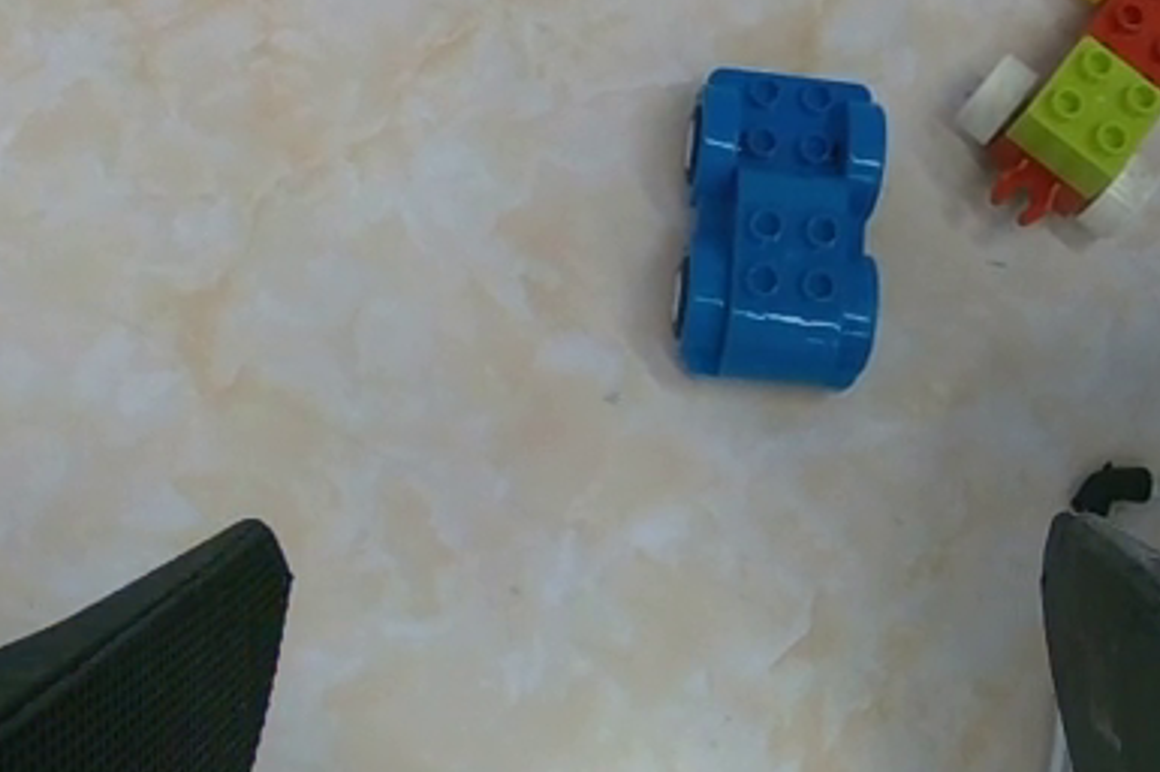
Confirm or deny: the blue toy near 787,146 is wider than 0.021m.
yes
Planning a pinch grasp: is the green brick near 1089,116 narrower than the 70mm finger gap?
yes
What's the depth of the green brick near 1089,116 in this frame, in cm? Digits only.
37.4
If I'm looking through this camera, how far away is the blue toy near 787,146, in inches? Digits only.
15.4
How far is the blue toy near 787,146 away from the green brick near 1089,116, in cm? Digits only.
8.7
